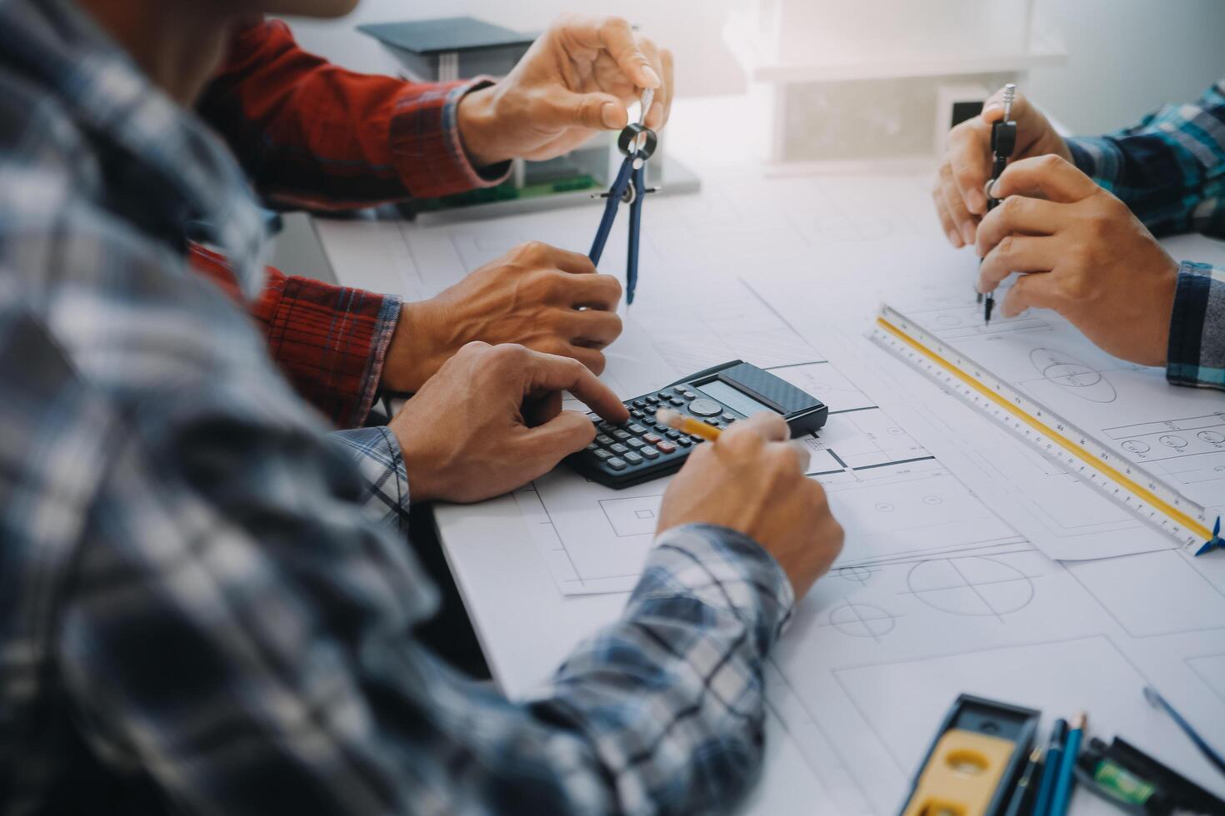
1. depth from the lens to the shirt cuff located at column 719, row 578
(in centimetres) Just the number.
87.9
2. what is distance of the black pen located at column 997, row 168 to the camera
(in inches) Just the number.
49.0
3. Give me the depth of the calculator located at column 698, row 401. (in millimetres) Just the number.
1083
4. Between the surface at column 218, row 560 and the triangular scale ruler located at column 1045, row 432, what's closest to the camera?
surface at column 218, row 560
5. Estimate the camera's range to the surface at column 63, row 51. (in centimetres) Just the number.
72.3
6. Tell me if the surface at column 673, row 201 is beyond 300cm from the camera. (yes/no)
No
